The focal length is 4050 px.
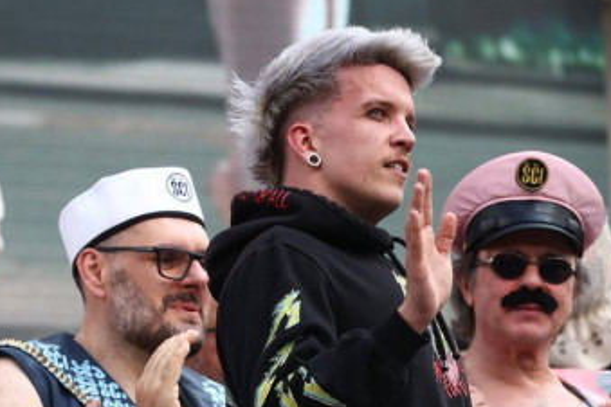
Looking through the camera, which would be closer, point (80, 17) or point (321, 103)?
point (321, 103)

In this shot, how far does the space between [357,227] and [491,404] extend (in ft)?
5.22

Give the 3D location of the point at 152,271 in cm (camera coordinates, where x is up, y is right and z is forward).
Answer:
(-15, -34, 902)

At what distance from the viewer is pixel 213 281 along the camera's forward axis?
23.1 feet

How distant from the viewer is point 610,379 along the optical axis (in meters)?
8.86

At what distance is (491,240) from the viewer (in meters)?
8.34

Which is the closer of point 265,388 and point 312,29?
point 265,388

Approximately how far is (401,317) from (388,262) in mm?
997

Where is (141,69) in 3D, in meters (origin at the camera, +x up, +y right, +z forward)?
(0.51, -0.62, 15.34)

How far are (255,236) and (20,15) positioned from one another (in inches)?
330

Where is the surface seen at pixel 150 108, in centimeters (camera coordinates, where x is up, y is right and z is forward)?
(36, -58, 1530)

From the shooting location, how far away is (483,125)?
632 inches

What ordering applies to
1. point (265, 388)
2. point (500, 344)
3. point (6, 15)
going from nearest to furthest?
point (265, 388), point (500, 344), point (6, 15)

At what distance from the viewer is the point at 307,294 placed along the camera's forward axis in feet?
21.5

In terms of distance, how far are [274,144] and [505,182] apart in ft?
3.78

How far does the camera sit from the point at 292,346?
6347 mm

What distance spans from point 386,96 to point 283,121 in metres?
0.22

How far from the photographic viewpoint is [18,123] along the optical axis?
14960 millimetres

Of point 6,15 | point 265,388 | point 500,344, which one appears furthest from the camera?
point 6,15

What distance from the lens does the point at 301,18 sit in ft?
50.7

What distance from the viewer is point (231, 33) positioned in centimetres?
1543

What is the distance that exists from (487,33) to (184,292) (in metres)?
7.31
